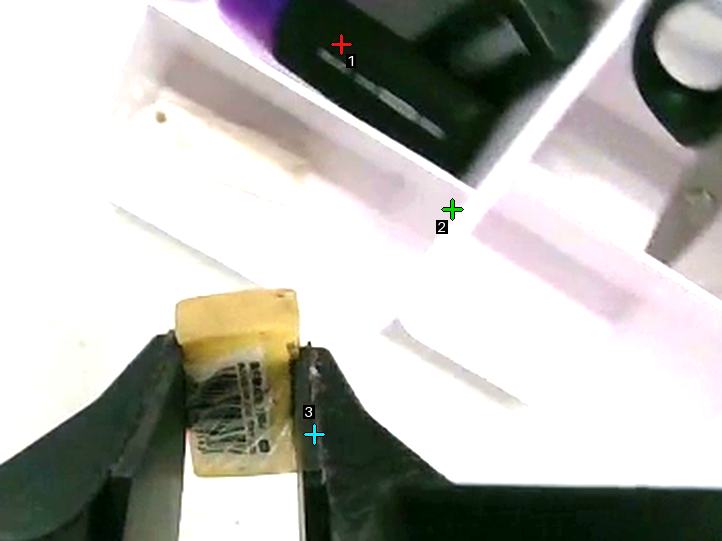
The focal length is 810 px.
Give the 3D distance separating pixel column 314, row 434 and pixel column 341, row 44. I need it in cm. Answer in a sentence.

That's roughly 15.5 cm.

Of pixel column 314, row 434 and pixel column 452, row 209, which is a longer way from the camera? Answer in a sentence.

Pixel column 452, row 209, it's more distant.

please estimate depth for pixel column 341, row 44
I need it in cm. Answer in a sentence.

It's about 22.8 cm away.

